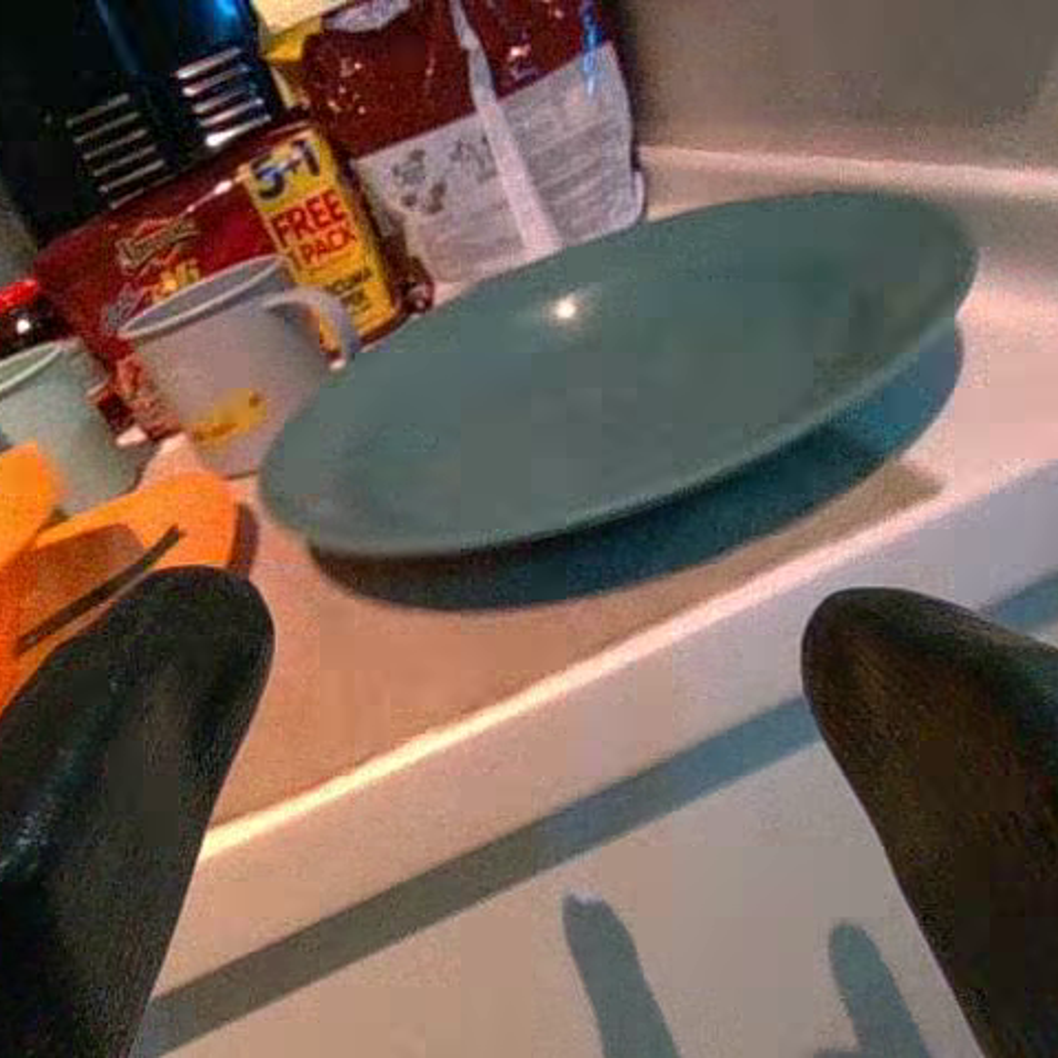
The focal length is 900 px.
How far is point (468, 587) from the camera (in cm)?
26.1
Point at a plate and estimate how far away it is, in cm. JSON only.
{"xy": [629, 369], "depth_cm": 33.9}
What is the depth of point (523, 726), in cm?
21.0
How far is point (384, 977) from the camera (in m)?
0.251
